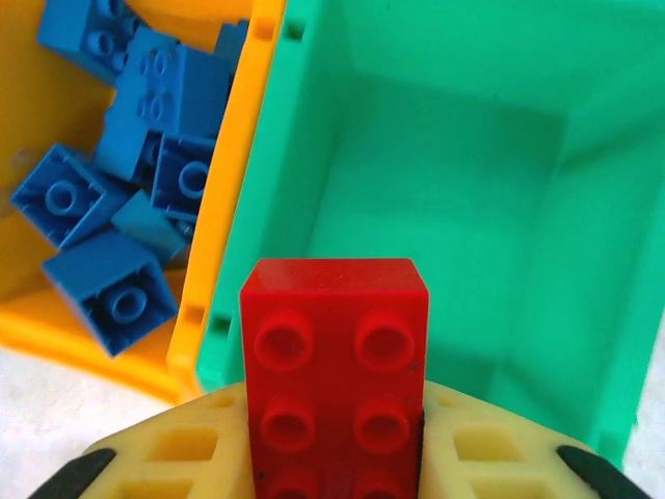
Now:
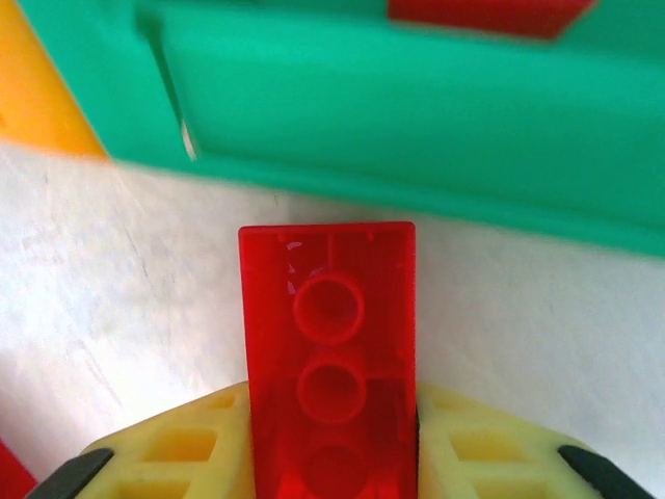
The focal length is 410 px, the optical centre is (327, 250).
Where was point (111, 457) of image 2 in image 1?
on the gripper
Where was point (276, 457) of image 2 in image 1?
moved
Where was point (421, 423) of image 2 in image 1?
on the gripper
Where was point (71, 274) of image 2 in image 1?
hidden
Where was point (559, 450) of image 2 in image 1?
on the gripper
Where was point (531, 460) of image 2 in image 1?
on the gripper
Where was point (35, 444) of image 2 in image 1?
out of view
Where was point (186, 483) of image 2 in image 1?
on the gripper
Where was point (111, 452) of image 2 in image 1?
on the gripper
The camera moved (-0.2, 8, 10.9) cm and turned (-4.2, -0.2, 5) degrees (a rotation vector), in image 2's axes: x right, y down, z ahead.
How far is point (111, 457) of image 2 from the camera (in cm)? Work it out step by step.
Match in image 1: it moves with the camera, so can't triangulate
Depth by eye ≈ 6.1 cm
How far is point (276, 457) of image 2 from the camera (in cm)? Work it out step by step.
Match in image 1: it moved, so can't triangulate
Depth by eye ≈ 7.6 cm
